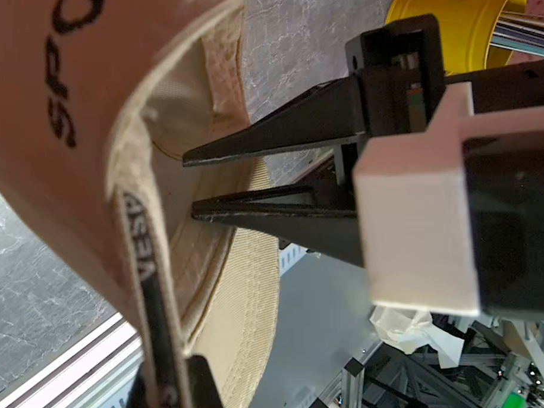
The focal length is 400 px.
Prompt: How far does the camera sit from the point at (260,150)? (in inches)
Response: The point at (260,150) sits about 6.8 inches away.

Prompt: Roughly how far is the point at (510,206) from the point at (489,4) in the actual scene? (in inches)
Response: roughly 18.6 inches

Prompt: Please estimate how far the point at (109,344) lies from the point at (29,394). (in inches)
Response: Just about 3.1 inches.

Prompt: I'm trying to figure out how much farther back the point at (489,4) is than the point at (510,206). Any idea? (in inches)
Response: Depth difference is 15.3 inches.

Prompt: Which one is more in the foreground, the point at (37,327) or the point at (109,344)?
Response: It looks like the point at (37,327) is nearer.

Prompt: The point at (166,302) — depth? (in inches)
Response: The point at (166,302) sits about 2.9 inches away.

